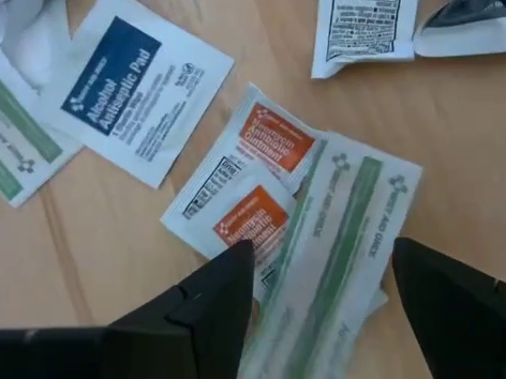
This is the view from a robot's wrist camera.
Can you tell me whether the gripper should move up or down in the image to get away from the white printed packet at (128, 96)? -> Down.
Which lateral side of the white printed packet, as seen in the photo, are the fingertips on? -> Right.
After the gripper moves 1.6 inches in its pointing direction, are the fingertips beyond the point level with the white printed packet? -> Yes.
